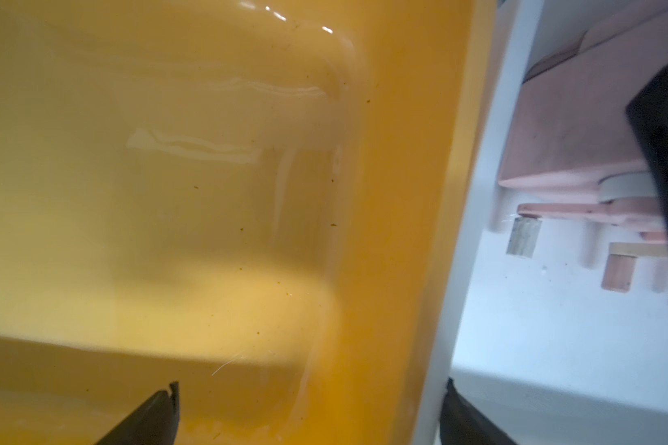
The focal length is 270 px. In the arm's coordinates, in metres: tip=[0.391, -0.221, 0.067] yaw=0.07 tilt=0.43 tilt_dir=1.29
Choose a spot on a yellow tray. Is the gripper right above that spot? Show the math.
Yellow tray: at (184, 179)
Where the gripper would land: (284, 340)
Offset right in the image ≈ -0.050 m
Offset up in the image ≈ 0.081 m
Image right, in the arm's axes = (cos(yaw), sin(yaw)) = (cos(0.07), sin(0.07)) = (0.998, 0.070)
Image up, in the arm's axes = (-sin(yaw), cos(yaw)) = (-0.070, 0.998)
Move = offset right × image right + offset up × image up = -0.050 × (0.998, 0.070) + 0.081 × (-0.070, 0.998) = (-0.056, 0.077) m
Target = tip + move = (0.391, -0.221) + (-0.056, 0.077) = (0.335, -0.144) m
Length of the move = √((-0.056)² + 0.077²) = 0.095 m
Lined up (within 0.02 m)? 0.095 ≥ 0.02, so no
